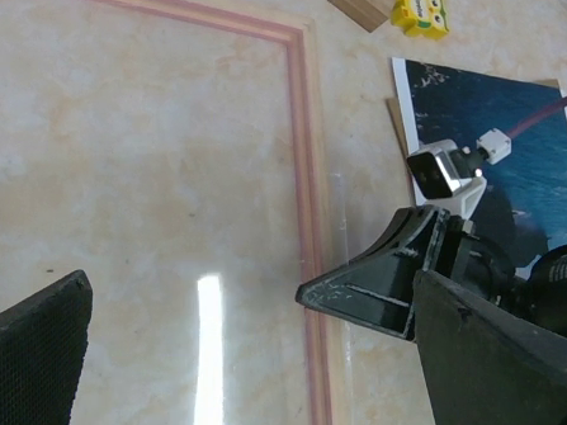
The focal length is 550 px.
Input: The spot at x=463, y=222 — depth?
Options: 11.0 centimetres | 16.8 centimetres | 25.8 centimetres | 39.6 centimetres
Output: 39.6 centimetres
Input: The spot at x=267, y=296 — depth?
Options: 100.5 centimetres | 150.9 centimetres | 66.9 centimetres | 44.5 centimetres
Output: 44.5 centimetres
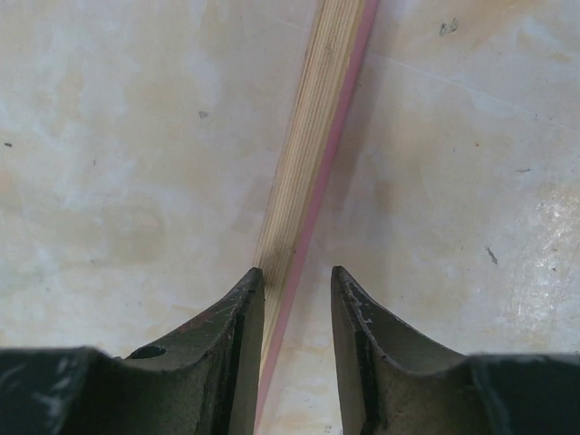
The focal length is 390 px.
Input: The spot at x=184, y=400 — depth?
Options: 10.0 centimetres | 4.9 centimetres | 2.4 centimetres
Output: 4.9 centimetres
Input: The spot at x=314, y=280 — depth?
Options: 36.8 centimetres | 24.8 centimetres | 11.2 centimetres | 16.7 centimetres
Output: 16.7 centimetres
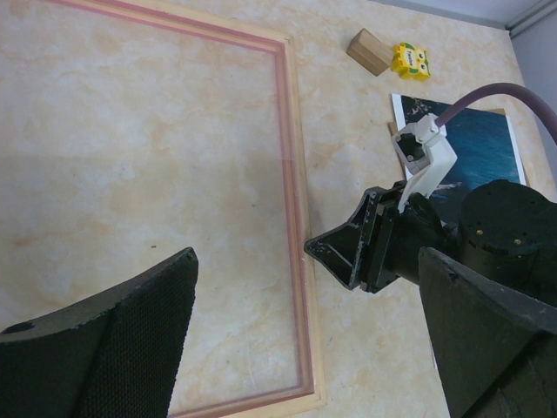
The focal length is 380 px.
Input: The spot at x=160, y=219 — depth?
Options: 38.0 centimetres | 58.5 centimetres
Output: 38.0 centimetres
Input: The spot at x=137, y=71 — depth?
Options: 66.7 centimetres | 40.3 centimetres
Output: 40.3 centimetres
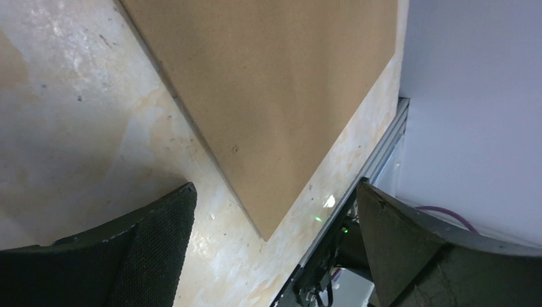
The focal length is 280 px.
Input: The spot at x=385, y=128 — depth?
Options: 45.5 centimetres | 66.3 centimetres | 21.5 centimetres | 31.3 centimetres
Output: 45.5 centimetres
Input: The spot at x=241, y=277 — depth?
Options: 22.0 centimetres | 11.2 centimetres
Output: 22.0 centimetres
